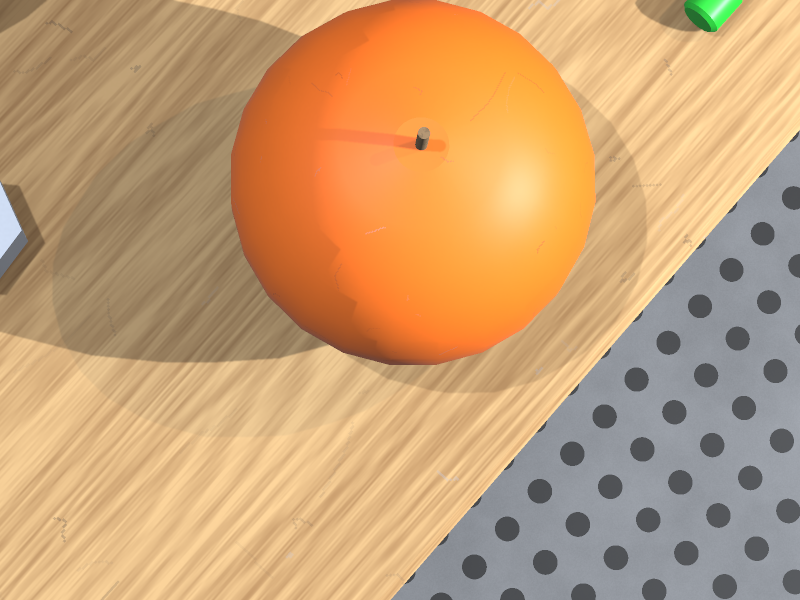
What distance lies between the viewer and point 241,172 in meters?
0.505

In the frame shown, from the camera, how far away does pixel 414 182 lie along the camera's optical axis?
48.4 cm

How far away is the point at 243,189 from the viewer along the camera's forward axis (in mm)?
504

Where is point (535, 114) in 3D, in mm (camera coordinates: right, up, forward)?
(28, 38, 495)

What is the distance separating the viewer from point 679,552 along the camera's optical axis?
126.8 centimetres

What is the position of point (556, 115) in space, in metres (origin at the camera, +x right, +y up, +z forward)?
(0.033, 0.038, 0.500)

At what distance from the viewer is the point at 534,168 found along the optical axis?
492mm

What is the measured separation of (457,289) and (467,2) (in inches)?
4.00

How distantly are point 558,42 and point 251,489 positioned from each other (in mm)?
128

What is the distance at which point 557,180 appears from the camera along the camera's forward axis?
1.628ft

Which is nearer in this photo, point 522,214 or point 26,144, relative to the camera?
point 522,214

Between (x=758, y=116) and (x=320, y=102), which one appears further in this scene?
(x=758, y=116)

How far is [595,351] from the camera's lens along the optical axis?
21.82 inches

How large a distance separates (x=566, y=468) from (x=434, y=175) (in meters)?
0.800

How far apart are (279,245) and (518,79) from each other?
60 millimetres

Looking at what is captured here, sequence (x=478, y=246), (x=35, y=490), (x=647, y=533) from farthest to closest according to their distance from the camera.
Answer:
(x=647, y=533) → (x=35, y=490) → (x=478, y=246)

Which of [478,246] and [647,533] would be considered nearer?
[478,246]

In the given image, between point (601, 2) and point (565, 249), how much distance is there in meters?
0.089

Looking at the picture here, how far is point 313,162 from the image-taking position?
48.9 centimetres

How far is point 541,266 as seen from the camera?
499 millimetres

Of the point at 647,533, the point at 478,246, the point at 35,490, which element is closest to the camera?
the point at 478,246

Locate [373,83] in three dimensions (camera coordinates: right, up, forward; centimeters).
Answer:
(-0.5, 4.4, 48.9)

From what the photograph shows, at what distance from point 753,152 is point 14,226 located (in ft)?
0.567
